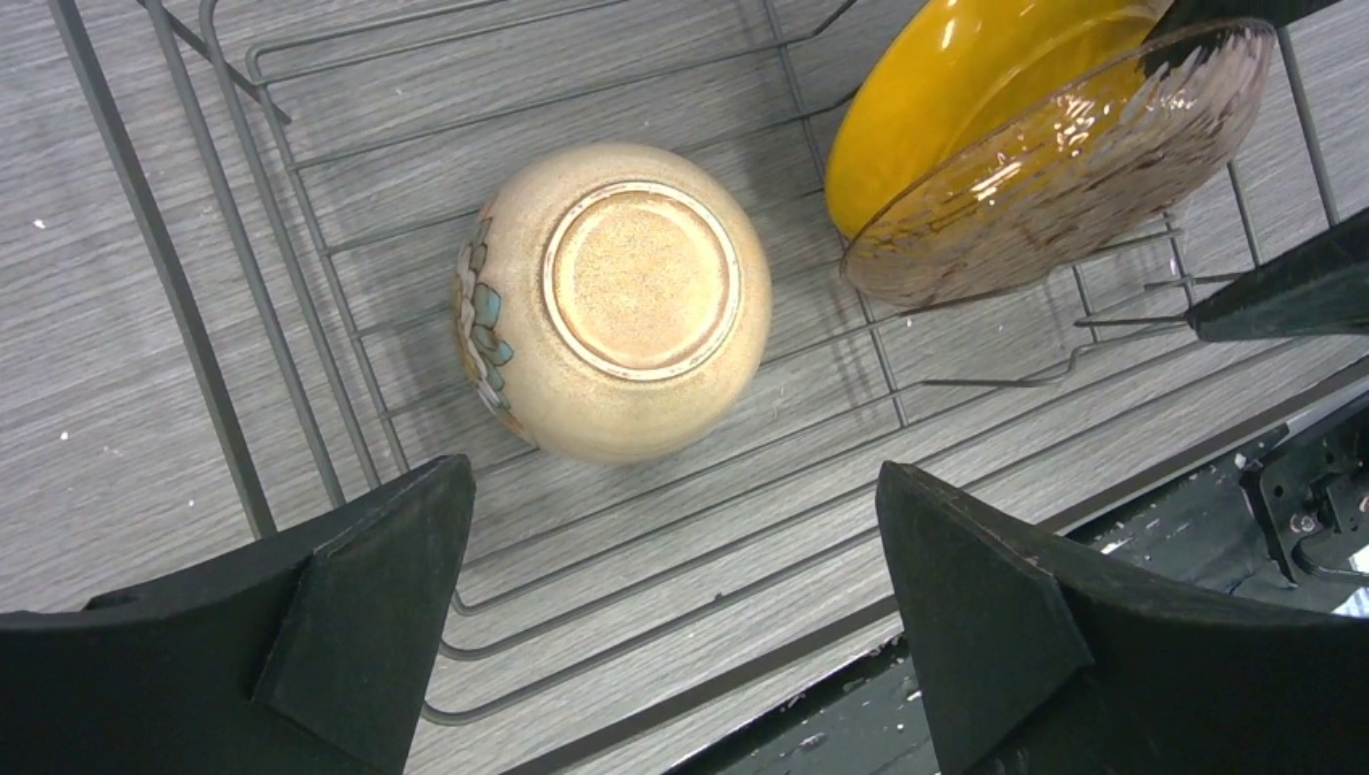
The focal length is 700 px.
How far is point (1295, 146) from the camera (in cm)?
38.3
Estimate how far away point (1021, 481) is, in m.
0.335
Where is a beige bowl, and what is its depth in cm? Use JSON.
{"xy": [611, 267], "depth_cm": 20.1}
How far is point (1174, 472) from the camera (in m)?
0.359
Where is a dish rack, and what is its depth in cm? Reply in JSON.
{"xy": [364, 128], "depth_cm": 26.4}
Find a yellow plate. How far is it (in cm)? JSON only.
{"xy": [982, 57], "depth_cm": 20.6}
